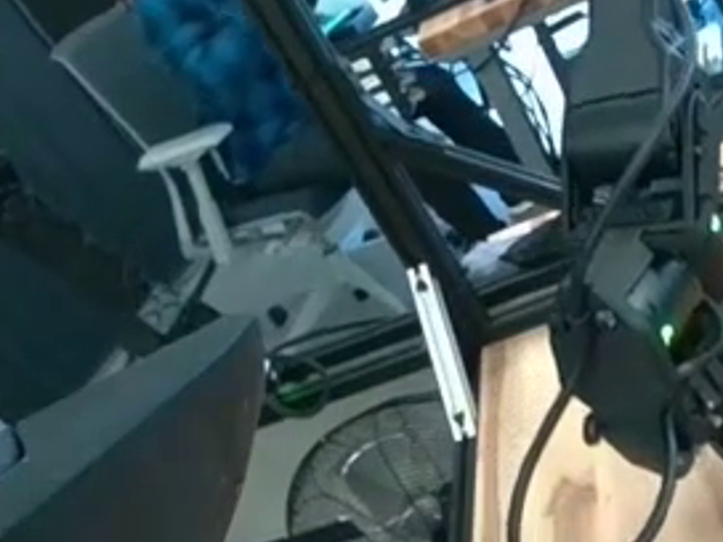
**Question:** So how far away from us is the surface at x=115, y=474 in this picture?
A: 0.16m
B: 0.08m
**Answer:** B: 0.08m

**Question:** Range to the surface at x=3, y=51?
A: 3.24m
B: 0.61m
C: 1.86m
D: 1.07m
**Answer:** A: 3.24m

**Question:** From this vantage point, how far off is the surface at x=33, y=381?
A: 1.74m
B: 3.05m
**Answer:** B: 3.05m

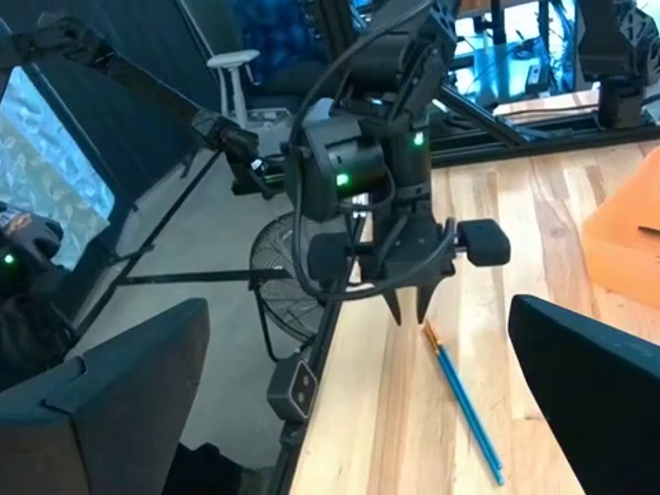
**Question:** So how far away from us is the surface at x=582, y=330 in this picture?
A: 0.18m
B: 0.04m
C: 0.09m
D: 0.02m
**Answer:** C: 0.09m

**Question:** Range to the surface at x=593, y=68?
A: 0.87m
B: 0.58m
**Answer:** B: 0.58m

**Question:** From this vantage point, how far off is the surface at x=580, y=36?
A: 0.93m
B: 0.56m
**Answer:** B: 0.56m

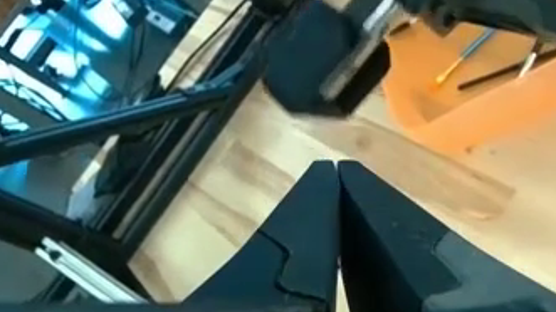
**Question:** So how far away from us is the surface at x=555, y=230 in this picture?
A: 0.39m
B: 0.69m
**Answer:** A: 0.39m

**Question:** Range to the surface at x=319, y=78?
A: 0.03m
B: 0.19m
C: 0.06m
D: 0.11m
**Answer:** B: 0.19m

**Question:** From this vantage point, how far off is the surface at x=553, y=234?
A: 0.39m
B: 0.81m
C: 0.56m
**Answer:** A: 0.39m

